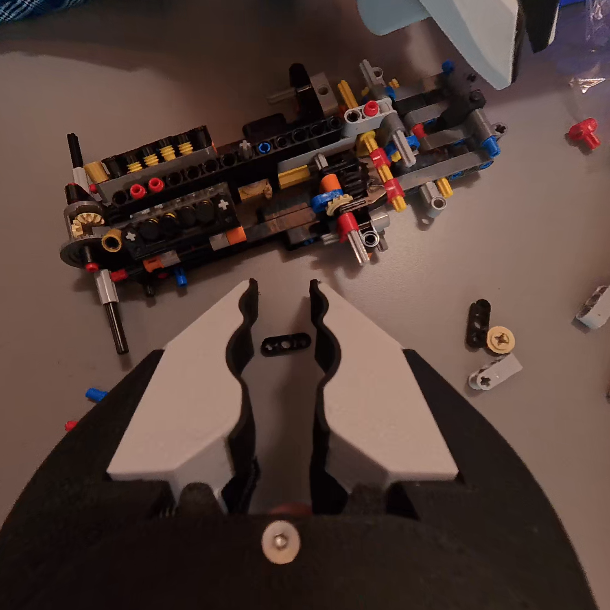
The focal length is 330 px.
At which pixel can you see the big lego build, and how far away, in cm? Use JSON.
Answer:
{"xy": [274, 178], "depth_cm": 16.0}

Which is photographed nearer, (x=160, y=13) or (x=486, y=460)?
(x=486, y=460)

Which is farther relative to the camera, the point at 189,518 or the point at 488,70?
the point at 488,70

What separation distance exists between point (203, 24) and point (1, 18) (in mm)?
118

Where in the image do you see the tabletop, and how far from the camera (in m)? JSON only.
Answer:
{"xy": [0, 347], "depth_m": 0.152}

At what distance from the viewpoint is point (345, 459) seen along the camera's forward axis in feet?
0.227

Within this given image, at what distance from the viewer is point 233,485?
0.469ft

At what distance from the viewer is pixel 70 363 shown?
0.152 m

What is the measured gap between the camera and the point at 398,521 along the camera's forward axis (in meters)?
0.052

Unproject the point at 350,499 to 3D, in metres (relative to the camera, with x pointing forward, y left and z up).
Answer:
(0.058, -0.008, -0.035)

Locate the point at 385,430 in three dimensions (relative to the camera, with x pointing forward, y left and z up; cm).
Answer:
(7.1, -1.7, -2.8)

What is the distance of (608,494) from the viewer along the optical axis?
0.489 feet

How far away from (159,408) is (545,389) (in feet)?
0.551

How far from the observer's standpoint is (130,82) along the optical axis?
185 mm

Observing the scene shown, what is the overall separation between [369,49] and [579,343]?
190 mm

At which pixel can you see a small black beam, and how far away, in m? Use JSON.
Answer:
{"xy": [285, 344], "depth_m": 0.156}

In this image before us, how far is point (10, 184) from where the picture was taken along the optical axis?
0.557 ft

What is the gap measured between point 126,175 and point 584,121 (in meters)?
0.228

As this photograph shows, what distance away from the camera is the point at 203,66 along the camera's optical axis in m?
0.189

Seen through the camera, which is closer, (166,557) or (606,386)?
(166,557)
